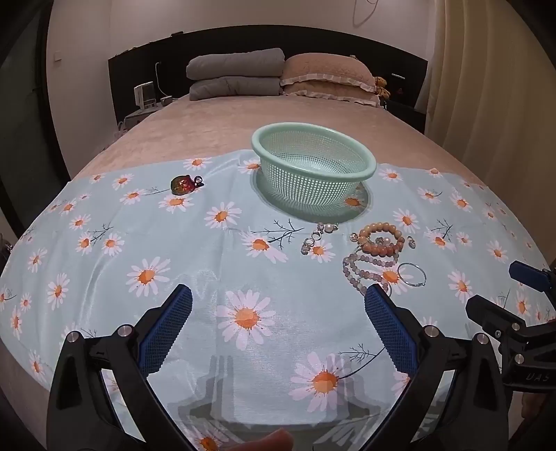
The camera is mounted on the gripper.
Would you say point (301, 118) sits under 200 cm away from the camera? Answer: Yes
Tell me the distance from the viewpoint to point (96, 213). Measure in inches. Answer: 11.6 in.
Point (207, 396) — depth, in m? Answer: I'd estimate 0.134 m.
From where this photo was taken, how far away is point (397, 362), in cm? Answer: I'd estimate 6.2 cm.
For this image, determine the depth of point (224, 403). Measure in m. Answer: About 0.131 m from the camera.
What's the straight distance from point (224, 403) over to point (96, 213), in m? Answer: Close to 0.380 m.
